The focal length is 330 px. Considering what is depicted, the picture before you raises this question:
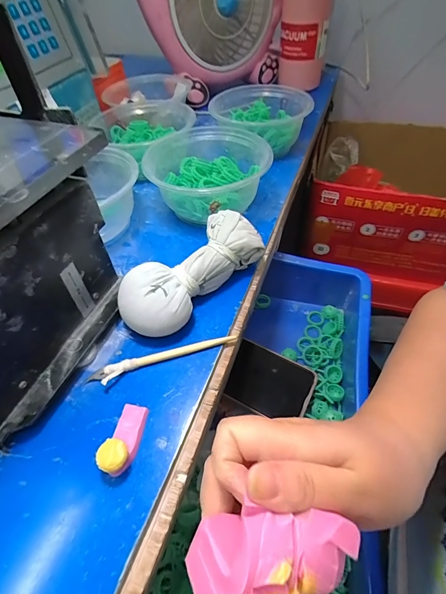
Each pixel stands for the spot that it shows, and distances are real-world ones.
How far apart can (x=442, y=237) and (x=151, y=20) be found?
589 millimetres

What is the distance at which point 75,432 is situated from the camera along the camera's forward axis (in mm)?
227

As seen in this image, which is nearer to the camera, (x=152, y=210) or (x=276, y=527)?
(x=276, y=527)

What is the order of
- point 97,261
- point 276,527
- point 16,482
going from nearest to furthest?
point 276,527 < point 16,482 < point 97,261

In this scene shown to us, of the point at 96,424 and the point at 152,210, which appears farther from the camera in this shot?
the point at 152,210

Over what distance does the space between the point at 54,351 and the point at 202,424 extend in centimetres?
12.4

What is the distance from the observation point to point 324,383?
383mm

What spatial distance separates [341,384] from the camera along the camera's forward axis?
38.3 centimetres

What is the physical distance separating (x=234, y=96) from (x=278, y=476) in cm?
49.9

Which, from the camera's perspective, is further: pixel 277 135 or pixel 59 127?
pixel 277 135

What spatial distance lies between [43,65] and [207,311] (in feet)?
1.06

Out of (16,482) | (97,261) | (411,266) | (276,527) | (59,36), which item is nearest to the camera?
(276,527)

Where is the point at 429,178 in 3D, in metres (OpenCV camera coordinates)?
(0.476, -0.274, 0.759)

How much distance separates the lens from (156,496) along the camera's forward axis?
200 mm

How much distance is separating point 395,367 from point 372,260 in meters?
0.46

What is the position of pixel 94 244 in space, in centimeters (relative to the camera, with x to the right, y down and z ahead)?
(-10.1, -4.1, 26.0)

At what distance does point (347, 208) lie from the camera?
586 mm

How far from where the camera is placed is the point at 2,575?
6.99 inches

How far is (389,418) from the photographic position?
7.68 inches

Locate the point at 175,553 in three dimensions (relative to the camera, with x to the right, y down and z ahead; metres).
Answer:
(-0.039, 0.211, 0.270)

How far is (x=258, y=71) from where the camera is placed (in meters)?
0.60

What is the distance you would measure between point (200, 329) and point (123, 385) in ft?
0.24

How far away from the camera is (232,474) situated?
160mm
